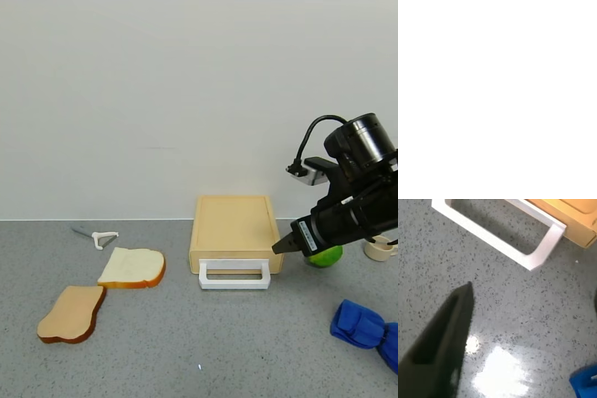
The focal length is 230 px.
Estimate the distance between the camera and the handle at (496, 226). I need it in inches. Digits only.
Answer: 11.5
Estimate the distance between the camera and the spot at (412, 272). I need it in inches. Digits only.
Answer: 12.5
Estimate the distance between the camera and the spot at (558, 340). I need it in inches. Digits only.
Answer: 11.0
Estimate the distance between the camera and the spot at (498, 371). I need it in inches. Digits only.
Answer: 11.7
Estimate the distance between the camera and the spot at (464, 206). I need it in inches. Digits only.
Answer: 11.9
Estimate the distance between the camera and the spot at (426, 249). I need it in inches. Digits only.
Answer: 12.4
